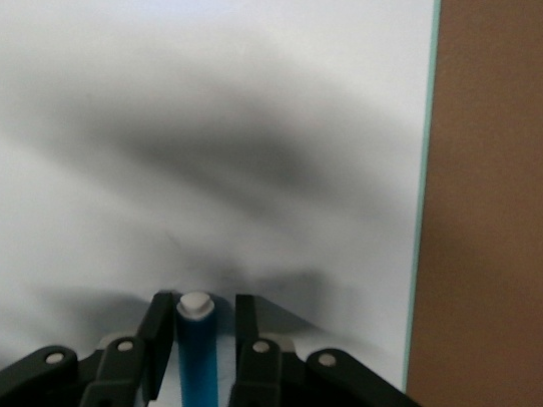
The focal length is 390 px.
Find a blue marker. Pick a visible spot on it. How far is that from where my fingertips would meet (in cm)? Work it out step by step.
Where the fingertips would meet: pixel (206, 319), depth ~ 16.4 cm
Blue marker: pixel (196, 357), depth ~ 15.3 cm
Ahead = object depth - fingertip depth = 15.3 - 16.4 = -1.1 cm
Right of the fingertips ~ -0.3 cm
Down from the fingertips ~ 1.1 cm
Total distance = sqrt(ahead**2 + right**2 + down**2) = sqrt((-1.1)**2 + (-0.3)**2 + 1.1**2) = 1.6 cm
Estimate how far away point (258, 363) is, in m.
0.110
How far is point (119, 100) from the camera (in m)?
0.145
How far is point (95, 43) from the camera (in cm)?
14.0
